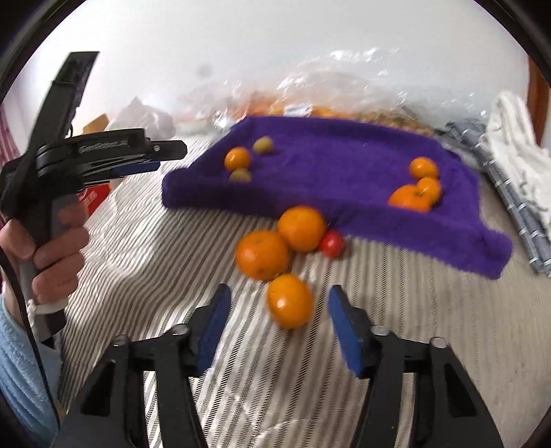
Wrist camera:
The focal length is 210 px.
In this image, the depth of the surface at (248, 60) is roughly 38.1 cm.
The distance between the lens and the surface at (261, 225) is 20.8 cm.
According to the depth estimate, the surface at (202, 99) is 38.7 cm from the camera.
